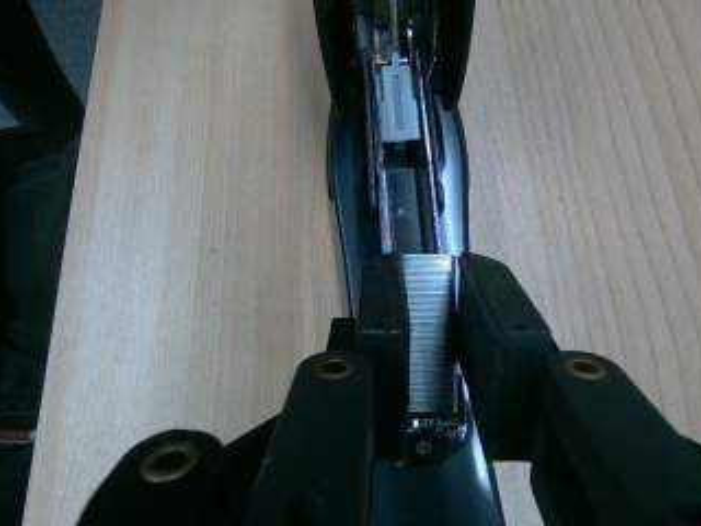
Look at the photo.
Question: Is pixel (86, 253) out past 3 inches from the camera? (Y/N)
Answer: Y

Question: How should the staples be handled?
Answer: Grip the sides gently, keeping the strip straight.

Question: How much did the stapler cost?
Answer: Can't tell from the photo.

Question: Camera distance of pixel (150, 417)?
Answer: around 6.6 inches

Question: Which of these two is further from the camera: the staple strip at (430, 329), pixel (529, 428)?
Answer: the staple strip at (430, 329)

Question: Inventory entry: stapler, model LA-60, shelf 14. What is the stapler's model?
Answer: LA-60

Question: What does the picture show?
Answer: A black robot gripper holds a strip of staples in an open stapler on a light wooden table.

